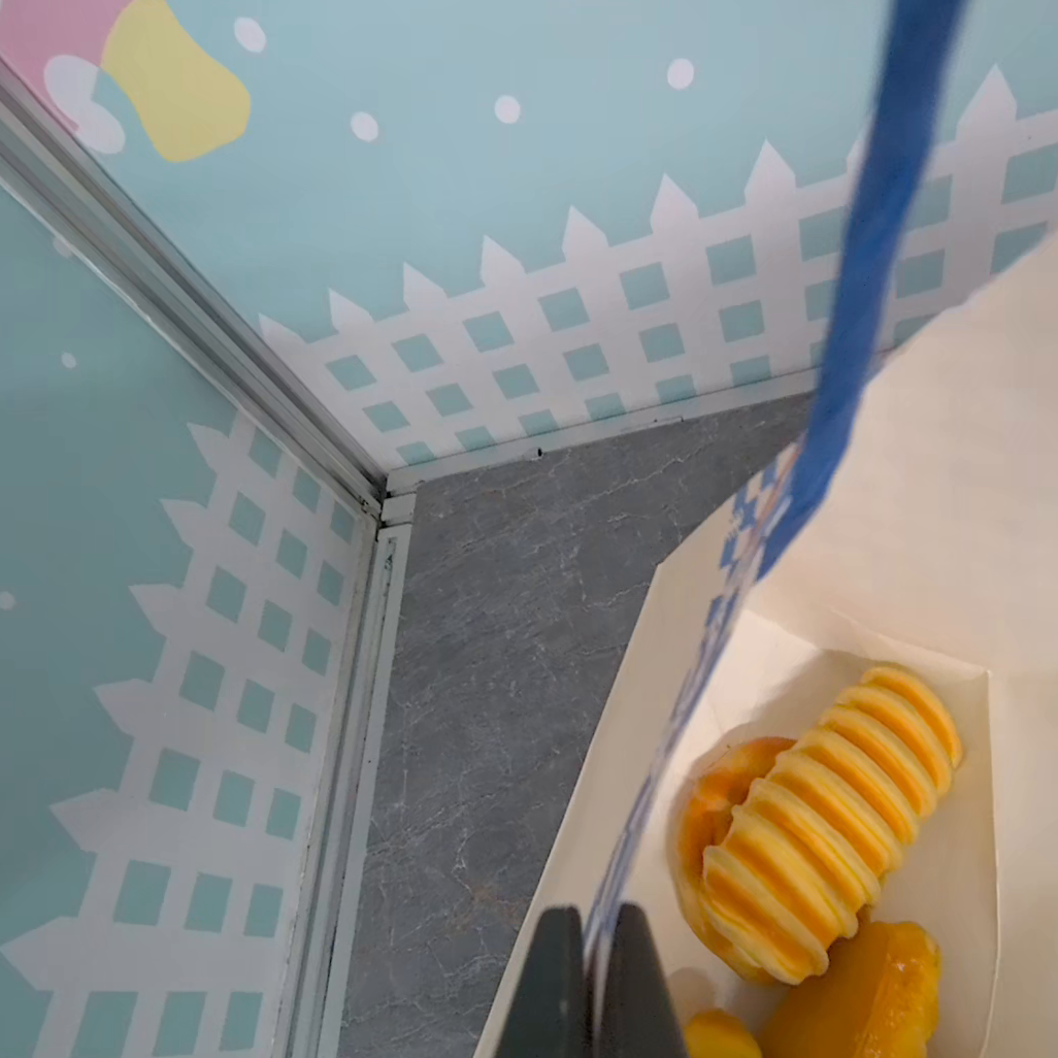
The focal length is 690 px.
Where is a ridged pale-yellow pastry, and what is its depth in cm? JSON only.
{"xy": [805, 816], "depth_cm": 25.8}
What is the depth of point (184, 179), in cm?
41.3
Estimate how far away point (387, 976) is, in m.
0.41
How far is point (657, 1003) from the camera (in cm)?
7.6
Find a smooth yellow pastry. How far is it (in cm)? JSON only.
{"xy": [847, 1034], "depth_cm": 23.9}
